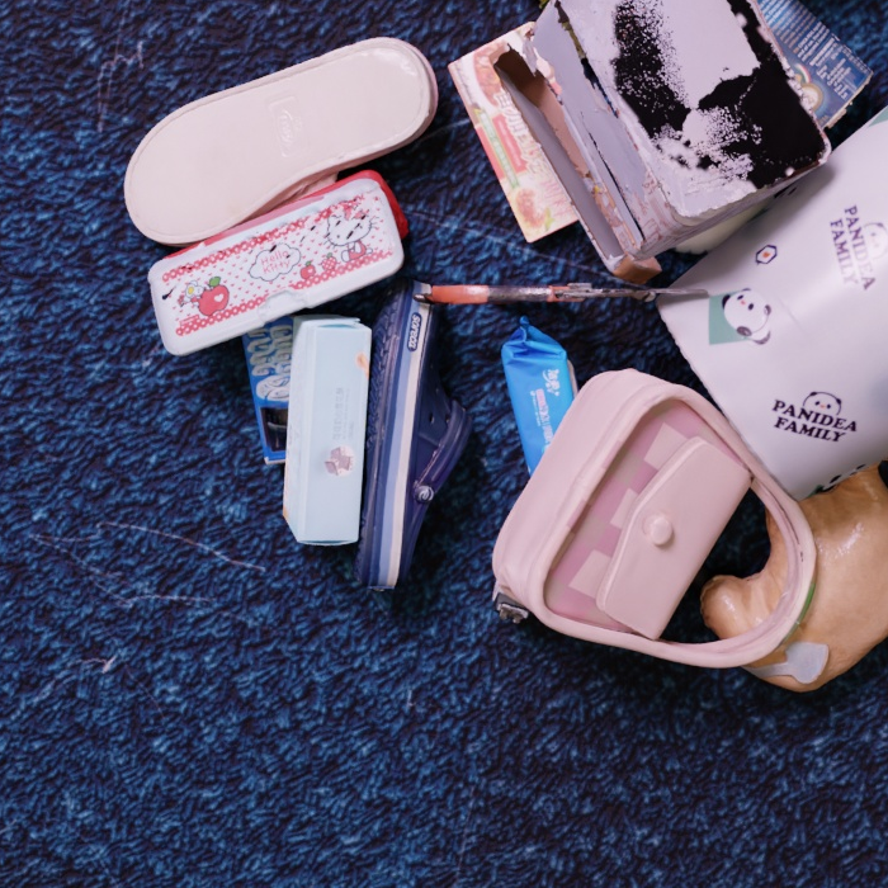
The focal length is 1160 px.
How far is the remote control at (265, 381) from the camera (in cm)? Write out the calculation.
Edges: (277, 319), (267, 464)
Actual size across the view ~ 11.9 cm
Apparent size = sqrt((277 - 267)**2 + (464 - 319)**2) = 145 px
Distance from the camera = focal length * actual size / apparent size = 1160 * 11.9 / 145 = 95.2 cm
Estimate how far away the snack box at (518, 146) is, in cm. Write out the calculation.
Edges: (489, 41), (568, 225)
Actual size across the view ~ 15.6 cm
Apparent size = sqrt((568 - 489)**2 + (225 - 41)**2) = 200 px
Distance from the camera = focal length * actual size / apparent size = 1160 * 15.6 / 200 = 90.5 cm
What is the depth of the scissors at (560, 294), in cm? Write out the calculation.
Edges: (411, 292), (709, 294)
Actual size across the view ~ 21.7 cm
Apparent size = sqrt((709 - 411)**2 + (294 - 292)**2) = 298 px
Distance from the camera = focal length * actual size / apparent size = 1160 * 21.7 / 298 = 84.5 cm
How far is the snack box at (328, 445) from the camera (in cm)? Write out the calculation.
Edges: (333, 317), (319, 545)
Actual size across the view ~ 18.0 cm
Apparent size = sqrt((333 - 319)**2 + (545 - 317)**2) = 228 px
Distance from the camera = focal length * actual size / apparent size = 1160 * 18.0 / 228 = 91.6 cm
